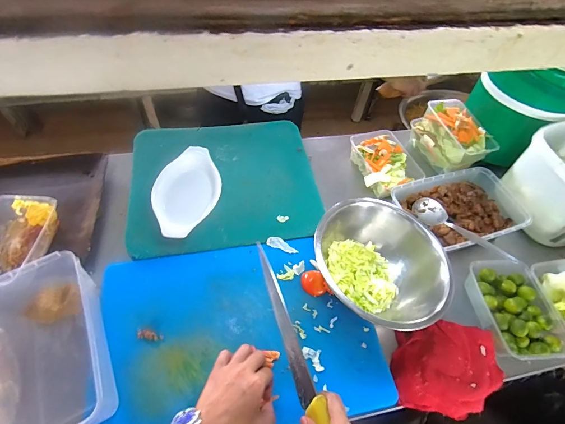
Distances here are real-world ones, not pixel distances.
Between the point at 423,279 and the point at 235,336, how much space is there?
0.322 m

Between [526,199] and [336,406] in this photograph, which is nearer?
[336,406]

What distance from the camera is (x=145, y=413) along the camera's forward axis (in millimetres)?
440

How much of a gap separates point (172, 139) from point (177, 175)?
0.131 metres

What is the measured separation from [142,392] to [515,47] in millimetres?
554

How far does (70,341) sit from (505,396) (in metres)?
1.107

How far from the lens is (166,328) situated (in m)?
0.508

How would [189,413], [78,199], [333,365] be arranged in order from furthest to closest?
[78,199] → [333,365] → [189,413]

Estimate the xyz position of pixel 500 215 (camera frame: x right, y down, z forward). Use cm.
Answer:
(45.7, 0.6, 66.1)

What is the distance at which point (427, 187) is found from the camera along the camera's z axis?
26.63 inches

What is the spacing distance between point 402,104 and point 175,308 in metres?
1.369

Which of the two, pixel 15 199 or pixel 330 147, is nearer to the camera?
pixel 15 199

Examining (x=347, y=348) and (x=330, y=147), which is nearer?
(x=347, y=348)

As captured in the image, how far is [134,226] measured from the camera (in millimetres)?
585

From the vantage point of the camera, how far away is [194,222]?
60.5cm

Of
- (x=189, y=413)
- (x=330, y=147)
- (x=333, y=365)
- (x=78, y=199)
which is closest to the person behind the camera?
(x=189, y=413)

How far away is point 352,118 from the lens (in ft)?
7.276

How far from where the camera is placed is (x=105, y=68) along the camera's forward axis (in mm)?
128

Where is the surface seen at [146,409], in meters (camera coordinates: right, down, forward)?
(-0.192, 0.277, 0.443)

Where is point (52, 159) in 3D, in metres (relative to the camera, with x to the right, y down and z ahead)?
(-0.515, -0.117, 0.705)

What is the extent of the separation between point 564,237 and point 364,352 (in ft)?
1.564

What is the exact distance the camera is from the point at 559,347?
51.0 cm

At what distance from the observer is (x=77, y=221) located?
616 mm
